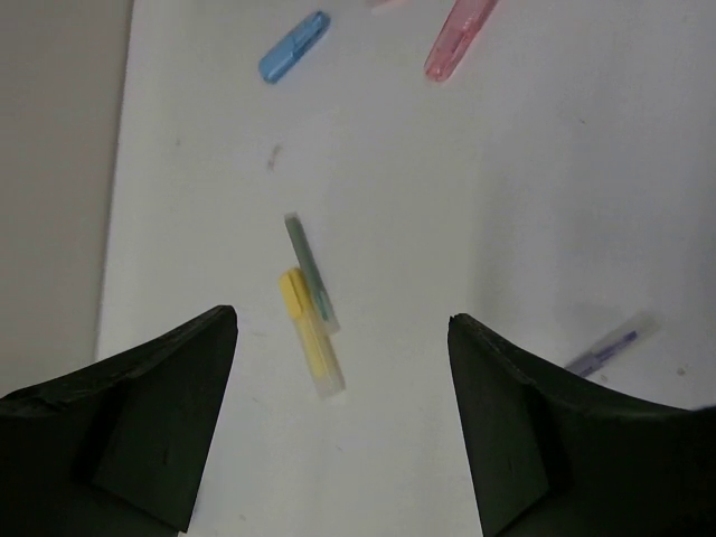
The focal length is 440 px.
Input: how far away is the thin grey-green pen located at (309, 269) from the camera in this shot
Output: 39.3 centimetres
Input: Given the point at (666, 252) and the point at (294, 274), return the one closer to the camera.
Output: the point at (666, 252)
Input: What's the range from the camera to the yellow highlighter located at (311, 347)?
Output: 37.8 centimetres
Input: Guess how far the tabletop located at (115, 225) is from the lens.
Output: 59.2 centimetres
Input: So which is further, the point at (508, 352) or the point at (220, 87)?
Output: the point at (220, 87)
